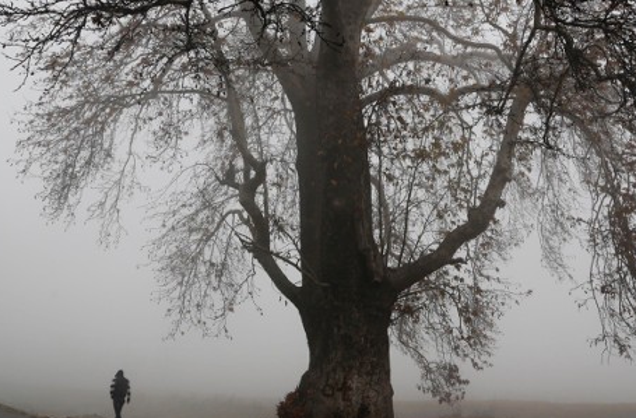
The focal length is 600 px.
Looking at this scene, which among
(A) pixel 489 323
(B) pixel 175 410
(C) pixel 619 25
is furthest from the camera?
(B) pixel 175 410

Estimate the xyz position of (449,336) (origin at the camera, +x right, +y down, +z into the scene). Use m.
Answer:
(2.94, 2.83, 13.39)

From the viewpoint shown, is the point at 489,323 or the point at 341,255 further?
the point at 489,323

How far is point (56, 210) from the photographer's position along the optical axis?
1297cm

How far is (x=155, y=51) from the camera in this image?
890cm

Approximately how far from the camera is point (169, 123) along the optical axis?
12577 mm

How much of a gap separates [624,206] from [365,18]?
5708 millimetres

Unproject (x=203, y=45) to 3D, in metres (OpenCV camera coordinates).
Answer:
(-1.15, -1.65, 6.11)

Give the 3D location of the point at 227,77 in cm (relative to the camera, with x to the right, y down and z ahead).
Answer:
(-108, -157, 720)

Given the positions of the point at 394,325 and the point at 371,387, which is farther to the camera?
the point at 394,325

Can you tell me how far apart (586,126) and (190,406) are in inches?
1147

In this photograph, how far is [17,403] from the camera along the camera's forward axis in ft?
106

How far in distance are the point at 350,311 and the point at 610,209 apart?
4582mm

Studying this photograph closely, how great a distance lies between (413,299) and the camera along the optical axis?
11995mm

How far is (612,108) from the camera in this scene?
11.4 metres

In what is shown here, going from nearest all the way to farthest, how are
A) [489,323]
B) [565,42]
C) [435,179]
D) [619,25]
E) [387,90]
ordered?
[619,25] < [565,42] < [387,90] < [435,179] < [489,323]

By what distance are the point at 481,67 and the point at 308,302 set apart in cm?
773

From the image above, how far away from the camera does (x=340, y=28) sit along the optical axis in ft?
30.1

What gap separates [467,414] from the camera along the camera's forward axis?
2498cm

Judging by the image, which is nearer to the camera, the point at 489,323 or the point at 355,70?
the point at 355,70

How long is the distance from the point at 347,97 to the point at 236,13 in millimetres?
3320

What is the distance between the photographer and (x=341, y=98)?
9913 mm

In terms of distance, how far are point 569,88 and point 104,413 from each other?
2741 centimetres
